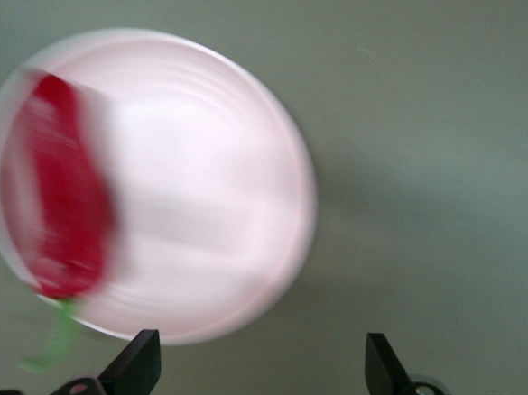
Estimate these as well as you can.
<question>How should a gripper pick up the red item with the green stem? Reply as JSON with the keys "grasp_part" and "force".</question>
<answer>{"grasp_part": "across the middle of the red body", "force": "gentle"}</answer>
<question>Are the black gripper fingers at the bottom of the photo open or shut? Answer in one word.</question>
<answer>open</answer>
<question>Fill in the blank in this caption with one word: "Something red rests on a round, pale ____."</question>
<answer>plate</answer>
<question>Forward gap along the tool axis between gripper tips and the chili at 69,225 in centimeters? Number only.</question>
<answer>5.0</answer>
